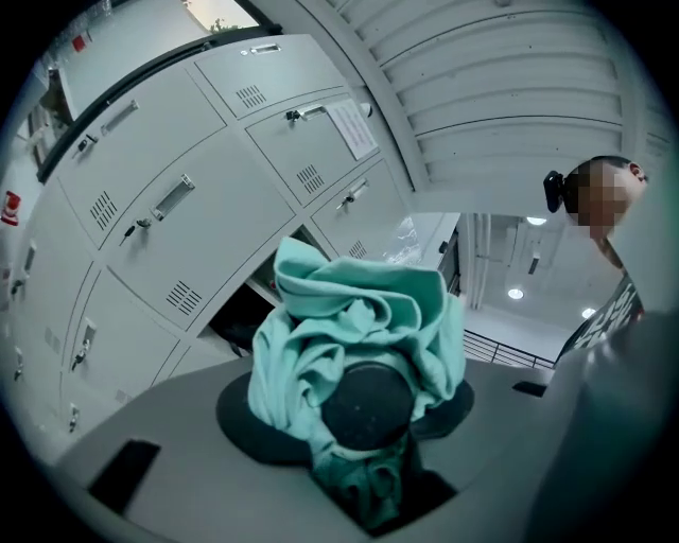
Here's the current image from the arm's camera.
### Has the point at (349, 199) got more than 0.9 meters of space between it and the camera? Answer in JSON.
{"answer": false}

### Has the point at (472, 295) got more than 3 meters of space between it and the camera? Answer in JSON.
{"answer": true}

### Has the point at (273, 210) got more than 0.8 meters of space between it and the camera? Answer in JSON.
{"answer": false}

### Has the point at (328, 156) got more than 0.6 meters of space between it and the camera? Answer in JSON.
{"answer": false}

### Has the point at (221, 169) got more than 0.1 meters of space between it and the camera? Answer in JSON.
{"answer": true}

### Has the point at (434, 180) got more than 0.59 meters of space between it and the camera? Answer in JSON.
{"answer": true}

